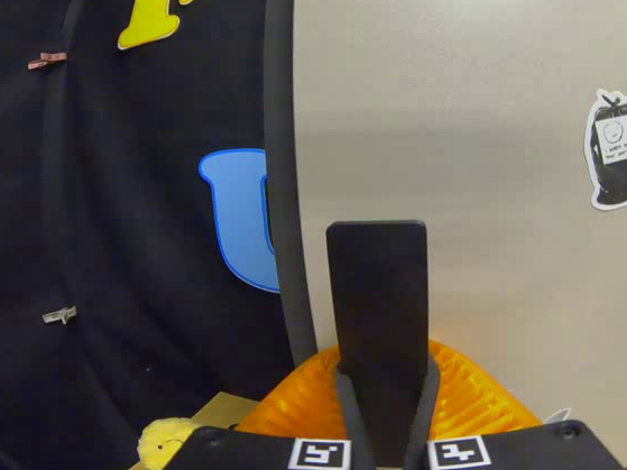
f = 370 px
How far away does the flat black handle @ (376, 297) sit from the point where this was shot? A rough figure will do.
110 millimeters
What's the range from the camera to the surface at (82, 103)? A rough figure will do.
702 millimeters
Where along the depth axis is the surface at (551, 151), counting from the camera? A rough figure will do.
110 millimeters
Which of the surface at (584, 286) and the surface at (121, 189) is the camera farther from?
The surface at (121, 189)
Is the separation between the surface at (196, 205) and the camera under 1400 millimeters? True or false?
True
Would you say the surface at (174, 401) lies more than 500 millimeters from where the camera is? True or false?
True
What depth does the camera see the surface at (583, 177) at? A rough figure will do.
109 millimeters
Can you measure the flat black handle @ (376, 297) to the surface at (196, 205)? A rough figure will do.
637 millimeters
